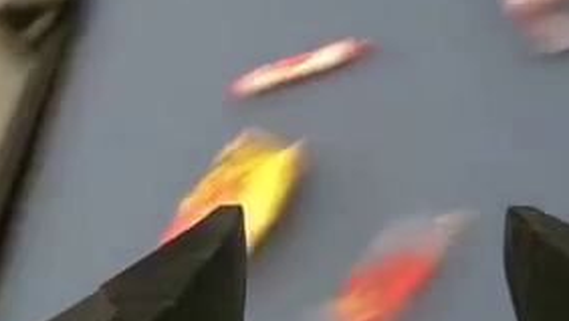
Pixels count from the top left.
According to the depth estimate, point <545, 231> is 9 cm from the camera.
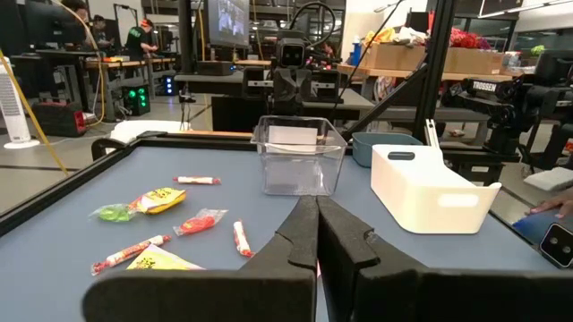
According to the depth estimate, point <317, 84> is 59 cm from the camera.
